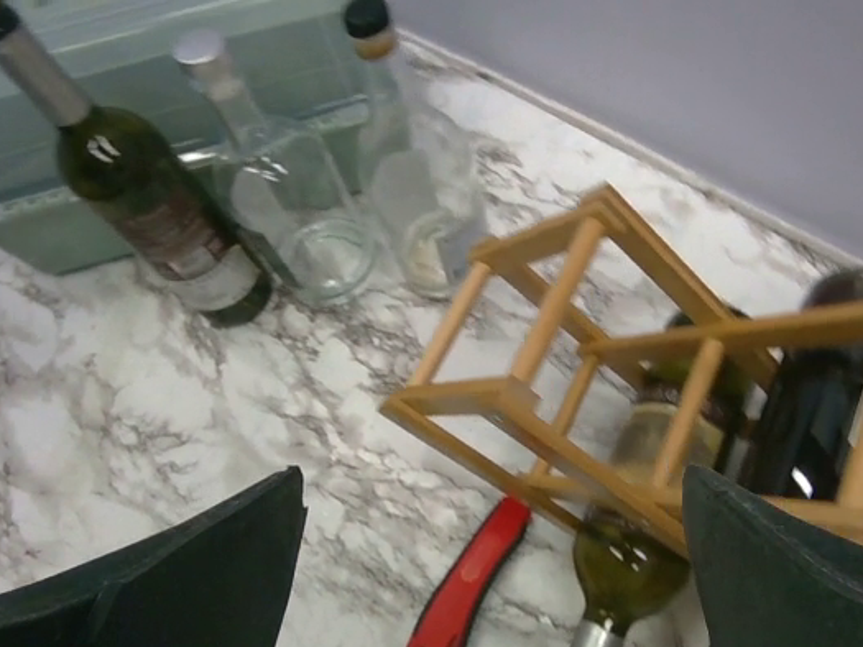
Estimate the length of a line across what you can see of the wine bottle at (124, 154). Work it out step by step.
True size ≈ 6.9 cm
Opposite edges: (82, 197), (153, 127)
Size in pixels = √((153 - 82)² + (197 - 127)²) = 100 px
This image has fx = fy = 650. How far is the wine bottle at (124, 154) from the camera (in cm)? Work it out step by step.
Distance from the camera = focal length · true size / size in pixels = 650 · 6.9 / 100 = 44.9 cm
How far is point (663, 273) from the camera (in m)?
0.34
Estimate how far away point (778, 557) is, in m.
0.09
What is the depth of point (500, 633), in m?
0.47
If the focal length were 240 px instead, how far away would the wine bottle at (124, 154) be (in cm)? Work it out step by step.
Distance from the camera = focal length · true size / size in pixels = 240 · 6.9 / 100 = 16.6 cm
